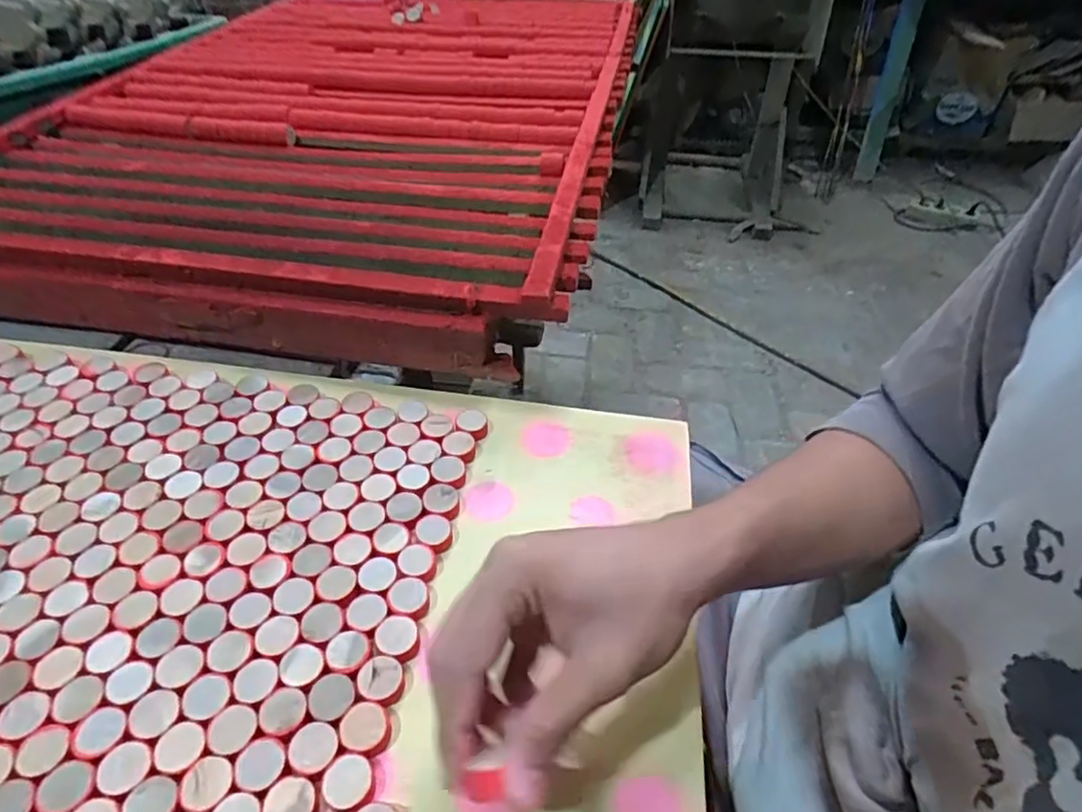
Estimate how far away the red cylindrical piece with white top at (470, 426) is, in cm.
43.5
